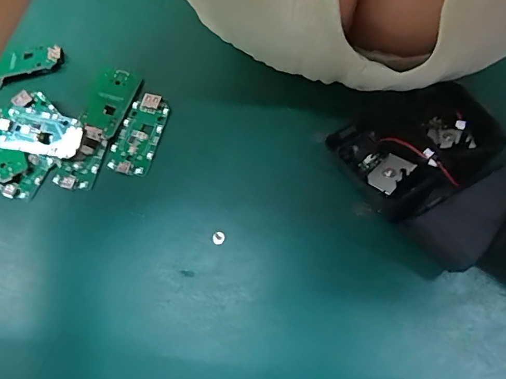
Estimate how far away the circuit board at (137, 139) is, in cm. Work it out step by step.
Edge pixels: (154, 94), (124, 174)
True size ≈ 6.2 cm
Size in the image = √((154 - 124)² + (174 - 94)²) = 85 px
Focal length ≈ 410 px
Distance from the camera = focal length · true size / size in the image = 410 · 6.2 / 85 = 29.9 cm
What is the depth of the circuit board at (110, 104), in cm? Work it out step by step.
Edge pixels: (136, 75), (105, 138)
True size ≈ 5.3 cm
Size in the image = √((136 - 105)² + (138 - 75)²) = 70 px
Distance from the camera = focal length · true size / size in the image = 410 · 5.3 / 70 = 31.0 cm
